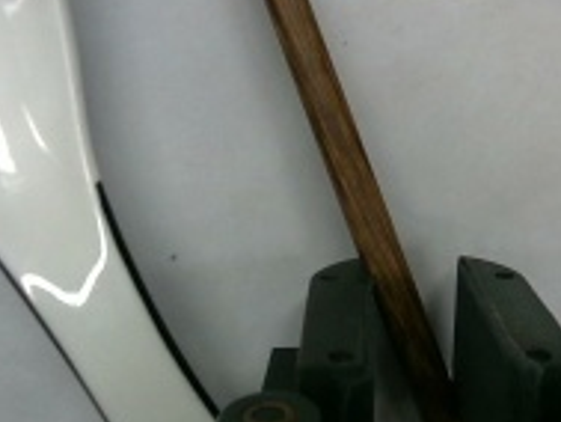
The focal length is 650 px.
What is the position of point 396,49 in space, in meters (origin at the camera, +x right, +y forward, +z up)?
(0.020, 0.110, 0.027)

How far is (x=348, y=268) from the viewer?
102mm

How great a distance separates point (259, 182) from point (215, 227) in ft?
0.034

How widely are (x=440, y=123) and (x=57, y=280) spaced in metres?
0.067

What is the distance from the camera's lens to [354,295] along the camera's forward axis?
8.5 cm

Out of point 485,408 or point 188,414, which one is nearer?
point 485,408

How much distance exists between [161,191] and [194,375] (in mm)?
31

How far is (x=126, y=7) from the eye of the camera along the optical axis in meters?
0.109

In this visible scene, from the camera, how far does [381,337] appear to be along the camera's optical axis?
0.096 m

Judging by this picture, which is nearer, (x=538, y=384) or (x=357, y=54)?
(x=538, y=384)

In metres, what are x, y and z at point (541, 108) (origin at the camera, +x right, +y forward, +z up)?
(0.046, 0.110, 0.018)

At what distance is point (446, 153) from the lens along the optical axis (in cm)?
11.0

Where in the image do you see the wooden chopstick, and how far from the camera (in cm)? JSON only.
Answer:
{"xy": [384, 248], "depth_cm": 10.7}

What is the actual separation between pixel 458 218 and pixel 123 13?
6.4 cm

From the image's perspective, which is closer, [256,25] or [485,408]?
[485,408]

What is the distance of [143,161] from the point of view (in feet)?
0.358

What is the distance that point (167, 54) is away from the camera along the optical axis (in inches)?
4.30

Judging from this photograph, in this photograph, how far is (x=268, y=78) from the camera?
0.109m
